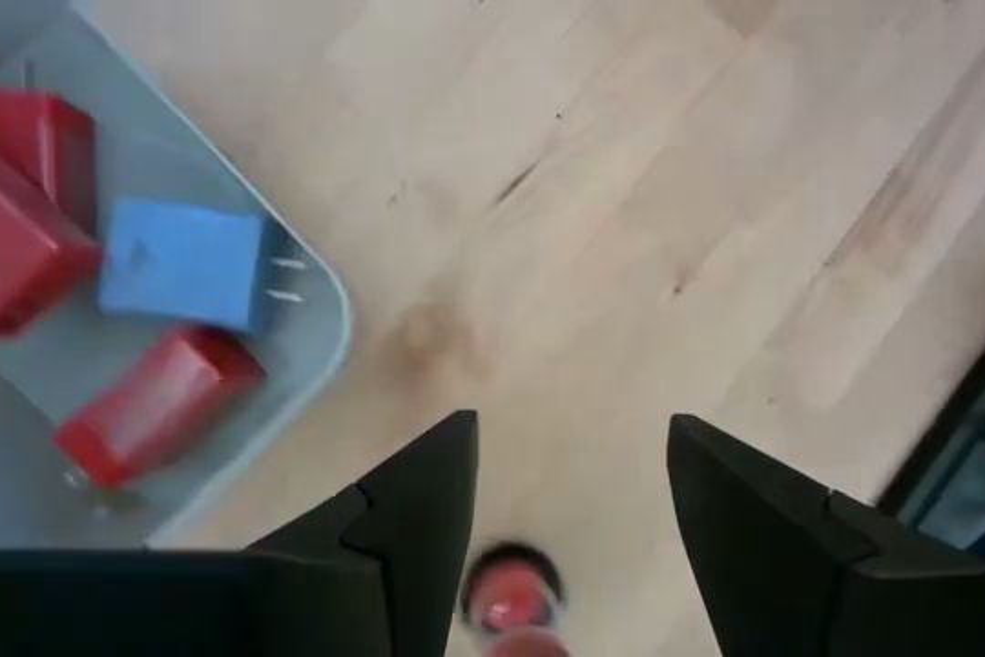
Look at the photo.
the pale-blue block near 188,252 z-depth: 22 centimeters.
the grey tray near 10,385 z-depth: 23 centimeters.
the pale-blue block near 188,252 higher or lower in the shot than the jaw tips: Higher.
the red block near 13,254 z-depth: 20 centimeters.
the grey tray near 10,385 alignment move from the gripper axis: 21 centimeters to the left, 4 centimeters down.
